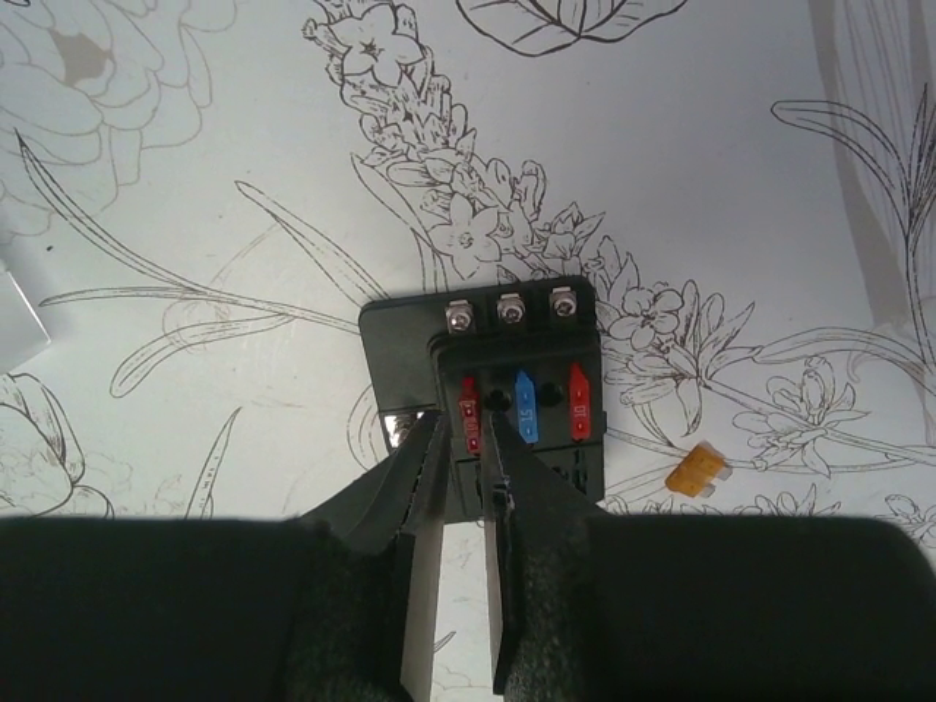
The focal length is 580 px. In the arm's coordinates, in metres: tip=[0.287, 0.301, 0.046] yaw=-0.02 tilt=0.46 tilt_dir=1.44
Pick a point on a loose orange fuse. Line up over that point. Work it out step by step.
Loose orange fuse: at (696, 470)
Going straight down, the gripper lands at: (449, 391)
Gap right in the picture ≈ 0.086 m
Gap up in the picture ≈ -0.042 m
Picture right, in the arm's axes = (cos(yaw), sin(yaw)) = (cos(-0.02), sin(-0.02)) = (1.000, -0.020)
Picture up, in the arm's axes = (-sin(yaw), cos(yaw)) = (0.020, 1.000)
Move = gap right × picture right + gap up × picture up = 0.086 × (1.000, -0.020) + (-0.042) × (0.020, 1.000) = (0.085, -0.044) m
Goal = tip + move = (0.287, 0.301) + (0.085, -0.044) = (0.372, 0.257) m
Length of the move = √(0.085² + (-0.044)²) = 0.096 m
Lined up before the move (within 0.02 m)? 0.096 ≥ 0.02, so no
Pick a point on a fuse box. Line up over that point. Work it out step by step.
Fuse box: at (505, 366)
Going straight down, the gripper lands at: (449, 391)
Gap right in the picture ≈ 0.016 m
Gap up in the picture ≈ 0.008 m
Picture right, in the arm's axes = (cos(yaw), sin(yaw)) = (cos(-0.02), sin(-0.02)) = (1.000, -0.020)
Picture up, in the arm's axes = (-sin(yaw), cos(yaw)) = (0.020, 1.000)
Move = gap right × picture right + gap up × picture up = 0.016 × (1.000, -0.020) + 0.008 × (0.020, 1.000) = (0.016, 0.008) m
Goal = tip + move = (0.287, 0.301) + (0.016, 0.008) = (0.303, 0.309) m
Length of the move = √(0.016² + 0.008²) = 0.018 m
Lined up before the move (within 0.02 m)? 0.018 < 0.02, so yes
